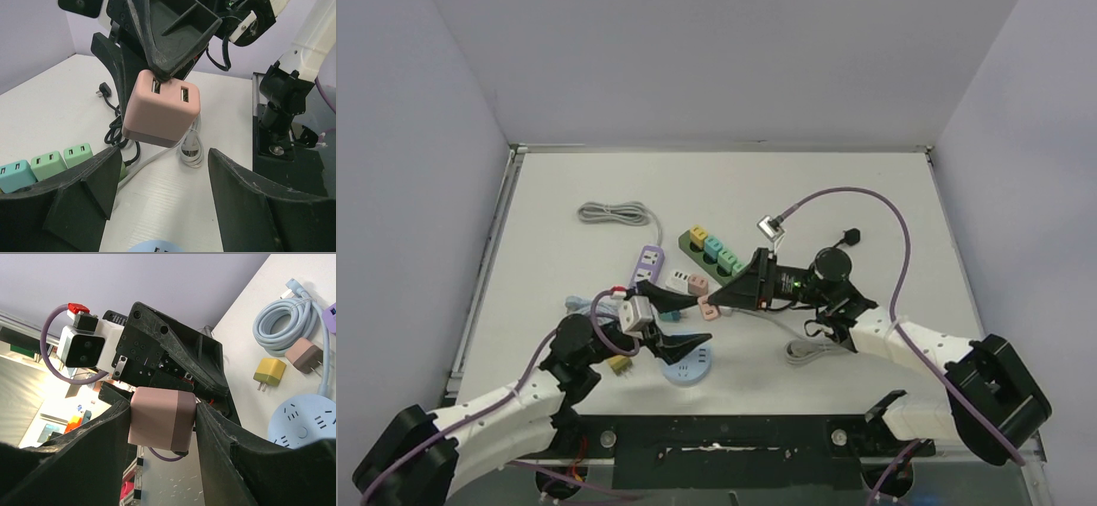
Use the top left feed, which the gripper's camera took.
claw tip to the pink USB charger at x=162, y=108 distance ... 45 mm
